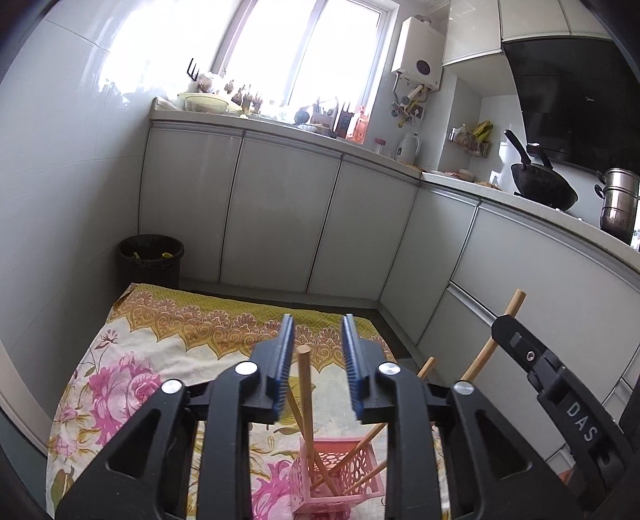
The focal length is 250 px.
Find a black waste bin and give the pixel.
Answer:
(150,260)

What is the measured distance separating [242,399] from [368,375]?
0.042 meters

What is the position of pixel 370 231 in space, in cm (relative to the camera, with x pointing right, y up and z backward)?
(22.9, 14.1, -111.2)

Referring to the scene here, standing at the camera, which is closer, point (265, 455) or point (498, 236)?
point (265, 455)

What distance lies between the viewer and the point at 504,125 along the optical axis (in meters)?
1.039

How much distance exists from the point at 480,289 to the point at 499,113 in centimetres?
126.7

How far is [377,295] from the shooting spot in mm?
1287

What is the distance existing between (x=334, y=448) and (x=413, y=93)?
71.64 inches

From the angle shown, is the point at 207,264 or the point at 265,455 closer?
the point at 265,455

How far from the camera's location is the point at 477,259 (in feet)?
2.390

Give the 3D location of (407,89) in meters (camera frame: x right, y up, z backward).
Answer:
(0.593, 1.172, -1.300)

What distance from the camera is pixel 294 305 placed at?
118.3 cm

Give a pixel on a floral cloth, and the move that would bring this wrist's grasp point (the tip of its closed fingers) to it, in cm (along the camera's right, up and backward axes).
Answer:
(132,372), offset (-29.4, -13.9, -14.3)

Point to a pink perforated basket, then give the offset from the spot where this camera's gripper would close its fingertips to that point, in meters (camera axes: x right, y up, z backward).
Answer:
[363,454], offset (0.047, -0.172, -0.073)

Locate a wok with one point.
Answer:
[544, 188]

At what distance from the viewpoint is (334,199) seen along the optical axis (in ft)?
3.310

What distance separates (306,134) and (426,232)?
64.6 cm

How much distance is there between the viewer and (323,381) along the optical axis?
40.6 cm

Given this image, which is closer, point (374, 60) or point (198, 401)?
point (198, 401)

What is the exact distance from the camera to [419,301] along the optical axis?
99.0 cm

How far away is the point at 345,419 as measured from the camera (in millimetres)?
336

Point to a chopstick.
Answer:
[305,392]
